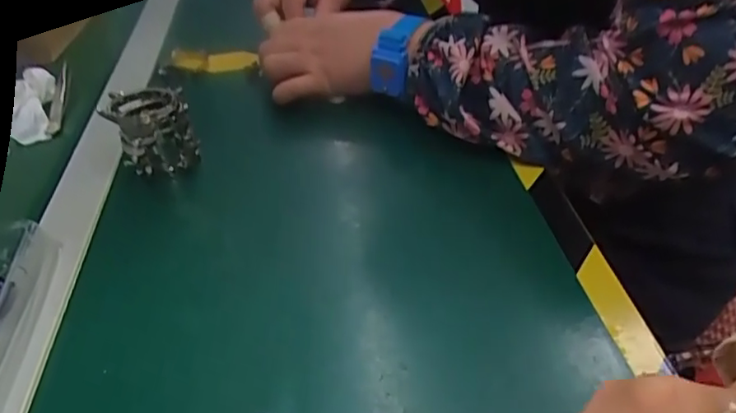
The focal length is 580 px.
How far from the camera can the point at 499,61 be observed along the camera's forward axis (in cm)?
39.7

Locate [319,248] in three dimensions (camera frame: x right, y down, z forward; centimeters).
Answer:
(-4.1, 3.5, 48.8)

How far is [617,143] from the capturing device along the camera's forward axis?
360 mm

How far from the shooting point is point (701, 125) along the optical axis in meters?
0.33

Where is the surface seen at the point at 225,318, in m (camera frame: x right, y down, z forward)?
(-0.119, 0.094, 0.487)

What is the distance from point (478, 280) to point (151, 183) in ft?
0.86

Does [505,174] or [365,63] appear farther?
[365,63]

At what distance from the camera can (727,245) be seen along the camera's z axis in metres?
0.50

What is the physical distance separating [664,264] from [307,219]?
0.31 m

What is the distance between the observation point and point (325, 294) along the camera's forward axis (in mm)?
497

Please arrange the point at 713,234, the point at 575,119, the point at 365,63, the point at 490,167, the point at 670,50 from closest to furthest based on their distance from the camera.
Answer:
the point at 670,50 → the point at 575,119 → the point at 490,167 → the point at 365,63 → the point at 713,234

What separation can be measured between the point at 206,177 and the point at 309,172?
8.1cm

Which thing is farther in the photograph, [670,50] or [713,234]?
[713,234]

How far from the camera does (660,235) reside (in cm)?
49.3

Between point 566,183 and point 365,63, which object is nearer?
point 566,183

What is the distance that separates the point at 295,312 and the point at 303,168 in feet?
0.41

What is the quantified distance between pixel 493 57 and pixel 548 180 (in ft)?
0.30

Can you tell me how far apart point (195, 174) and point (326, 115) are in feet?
0.38

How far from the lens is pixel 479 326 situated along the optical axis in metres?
0.49

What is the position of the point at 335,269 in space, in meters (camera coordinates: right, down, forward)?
(-0.027, 0.053, 0.491)

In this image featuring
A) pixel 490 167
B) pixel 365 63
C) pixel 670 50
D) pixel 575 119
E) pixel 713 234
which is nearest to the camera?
pixel 670 50

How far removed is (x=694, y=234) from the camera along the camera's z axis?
1.623 feet

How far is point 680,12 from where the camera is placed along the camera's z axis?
319 mm
